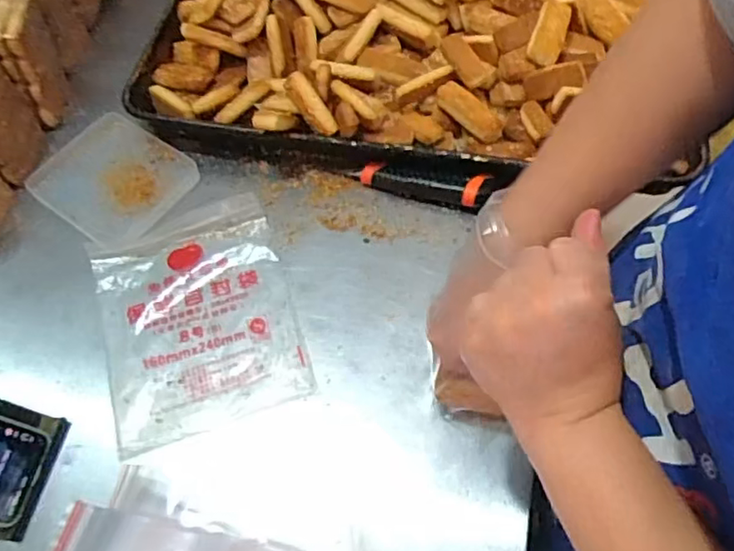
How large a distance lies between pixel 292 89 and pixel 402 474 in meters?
0.39

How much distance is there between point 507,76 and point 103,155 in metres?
0.45

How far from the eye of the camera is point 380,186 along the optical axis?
0.64 m

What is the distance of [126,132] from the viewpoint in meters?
0.70

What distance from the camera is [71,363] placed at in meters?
0.57

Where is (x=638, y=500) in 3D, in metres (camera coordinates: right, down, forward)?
(0.133, 0.110, 0.304)

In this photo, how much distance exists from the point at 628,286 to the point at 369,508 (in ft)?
0.86

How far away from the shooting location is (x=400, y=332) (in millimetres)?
566

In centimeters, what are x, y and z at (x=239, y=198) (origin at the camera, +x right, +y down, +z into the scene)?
(-13.2, -7.9, 63.9)

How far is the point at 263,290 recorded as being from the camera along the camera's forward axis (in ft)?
1.95

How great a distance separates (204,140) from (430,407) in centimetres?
38.8

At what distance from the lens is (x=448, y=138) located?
25.84 inches

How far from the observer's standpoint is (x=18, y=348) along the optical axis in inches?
23.03

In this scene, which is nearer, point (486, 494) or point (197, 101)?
point (486, 494)

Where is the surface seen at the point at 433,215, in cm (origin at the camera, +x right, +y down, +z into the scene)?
(6.6, -6.1, 62.2)

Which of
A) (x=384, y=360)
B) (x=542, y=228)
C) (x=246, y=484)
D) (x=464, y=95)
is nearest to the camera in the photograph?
(x=542, y=228)

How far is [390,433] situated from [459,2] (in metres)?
0.49

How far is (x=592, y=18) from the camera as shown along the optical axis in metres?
0.67

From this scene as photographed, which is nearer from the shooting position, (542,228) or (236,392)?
(542,228)

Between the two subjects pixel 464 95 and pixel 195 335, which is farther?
pixel 464 95

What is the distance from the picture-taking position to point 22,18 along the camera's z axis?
64.5 cm

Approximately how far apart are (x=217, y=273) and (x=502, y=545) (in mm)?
353

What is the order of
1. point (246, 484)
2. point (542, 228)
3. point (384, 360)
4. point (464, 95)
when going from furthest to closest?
point (464, 95) → point (384, 360) → point (246, 484) → point (542, 228)
